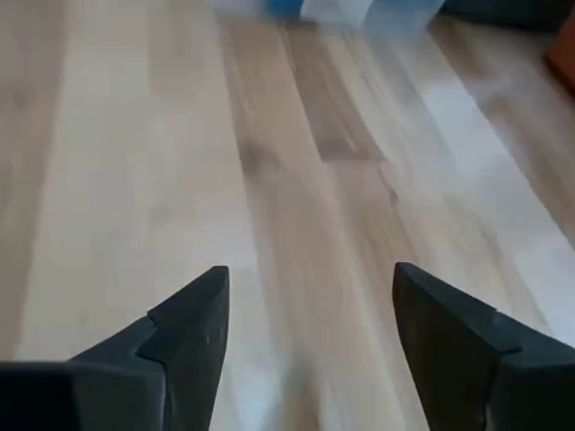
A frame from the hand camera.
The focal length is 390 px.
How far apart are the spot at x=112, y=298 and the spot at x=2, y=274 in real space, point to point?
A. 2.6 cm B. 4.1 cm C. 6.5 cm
B.
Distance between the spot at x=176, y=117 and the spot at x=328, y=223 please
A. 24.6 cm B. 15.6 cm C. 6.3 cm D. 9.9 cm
D.
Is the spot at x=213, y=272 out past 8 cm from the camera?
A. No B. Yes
B.
